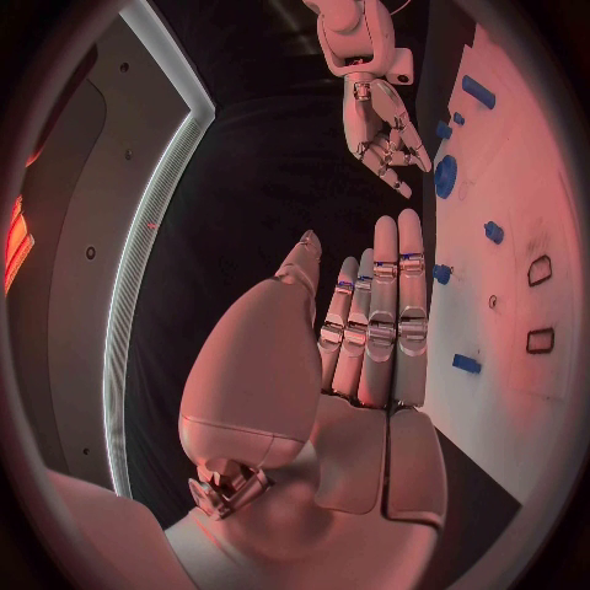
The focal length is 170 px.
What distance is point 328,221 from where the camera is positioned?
57.5 cm

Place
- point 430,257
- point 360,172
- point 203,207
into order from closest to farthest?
point 430,257 → point 360,172 → point 203,207

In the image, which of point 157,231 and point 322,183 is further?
point 157,231

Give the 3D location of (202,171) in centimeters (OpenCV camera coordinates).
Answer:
(-59.6, -61.5, 82.9)

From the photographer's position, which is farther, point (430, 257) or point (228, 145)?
point (228, 145)

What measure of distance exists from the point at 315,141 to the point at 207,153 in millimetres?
736

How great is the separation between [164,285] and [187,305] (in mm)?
253

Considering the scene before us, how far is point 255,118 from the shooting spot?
776 mm

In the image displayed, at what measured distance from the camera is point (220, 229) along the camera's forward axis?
70.5cm

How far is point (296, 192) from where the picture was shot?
0.626m

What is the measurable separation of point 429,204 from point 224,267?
71.1 cm

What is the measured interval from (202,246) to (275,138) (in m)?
0.567

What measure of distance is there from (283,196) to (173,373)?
33.73 inches

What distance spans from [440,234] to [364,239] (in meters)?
0.328

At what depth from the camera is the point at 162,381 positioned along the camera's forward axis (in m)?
0.687

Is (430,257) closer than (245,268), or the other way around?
(430,257)

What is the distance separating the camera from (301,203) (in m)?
0.614

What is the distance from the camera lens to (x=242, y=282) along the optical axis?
2.086ft

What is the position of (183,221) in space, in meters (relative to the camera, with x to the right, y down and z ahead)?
(-0.661, -0.340, 0.798)

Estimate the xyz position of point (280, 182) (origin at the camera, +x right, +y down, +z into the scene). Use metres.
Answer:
(-0.075, -0.385, 0.653)

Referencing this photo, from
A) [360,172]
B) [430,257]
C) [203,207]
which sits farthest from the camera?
[203,207]

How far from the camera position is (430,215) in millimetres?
252

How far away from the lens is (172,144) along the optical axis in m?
0.802
